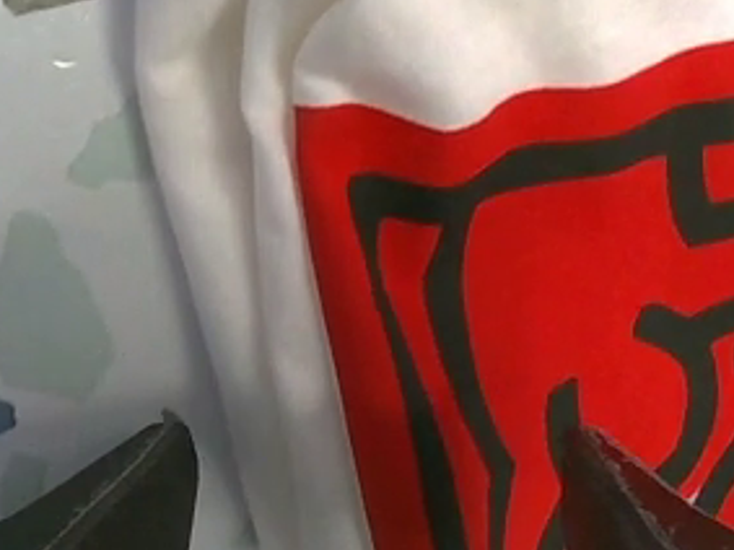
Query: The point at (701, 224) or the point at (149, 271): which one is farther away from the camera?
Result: point at (701, 224)
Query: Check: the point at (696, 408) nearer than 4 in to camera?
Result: no
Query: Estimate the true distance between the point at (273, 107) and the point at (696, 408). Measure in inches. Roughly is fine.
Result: 4
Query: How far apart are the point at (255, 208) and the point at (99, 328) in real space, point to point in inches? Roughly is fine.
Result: 1
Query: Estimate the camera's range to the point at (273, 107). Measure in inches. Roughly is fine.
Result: 5
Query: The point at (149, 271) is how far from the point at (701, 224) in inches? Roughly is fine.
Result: 4
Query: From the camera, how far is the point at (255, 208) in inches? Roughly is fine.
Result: 5
